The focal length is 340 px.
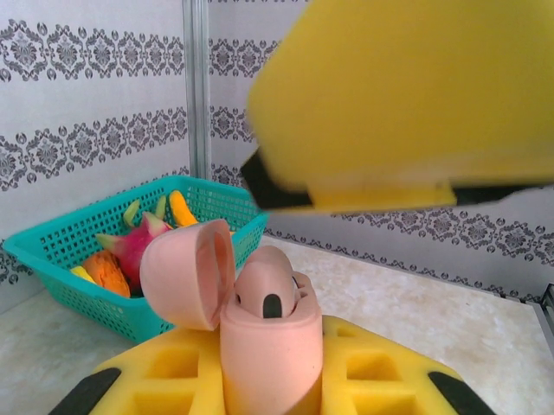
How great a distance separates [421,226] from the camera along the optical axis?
0.65 metres

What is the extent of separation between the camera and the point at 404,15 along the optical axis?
35 mm

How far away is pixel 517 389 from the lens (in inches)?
15.66

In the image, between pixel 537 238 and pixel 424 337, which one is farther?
pixel 537 238

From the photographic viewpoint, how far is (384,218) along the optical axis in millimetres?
678

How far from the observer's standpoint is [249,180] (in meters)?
0.09

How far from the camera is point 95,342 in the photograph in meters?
0.43

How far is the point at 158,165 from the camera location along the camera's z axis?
701mm

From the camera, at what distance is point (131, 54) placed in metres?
0.58

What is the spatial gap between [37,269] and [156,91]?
1.300 ft

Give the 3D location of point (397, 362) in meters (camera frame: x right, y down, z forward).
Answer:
(0.024, 0.029, 0.064)

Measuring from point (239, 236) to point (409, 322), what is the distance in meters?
0.28

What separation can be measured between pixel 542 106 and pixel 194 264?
52mm

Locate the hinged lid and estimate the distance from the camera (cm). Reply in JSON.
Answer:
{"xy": [186, 272], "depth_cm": 6.1}

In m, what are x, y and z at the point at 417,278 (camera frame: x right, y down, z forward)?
(0.257, 0.120, 0.595)

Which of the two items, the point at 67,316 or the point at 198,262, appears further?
the point at 67,316

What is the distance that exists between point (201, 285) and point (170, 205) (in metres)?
0.61

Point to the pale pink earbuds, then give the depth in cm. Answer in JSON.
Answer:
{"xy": [268, 295], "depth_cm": 6.2}

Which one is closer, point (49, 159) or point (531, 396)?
point (531, 396)
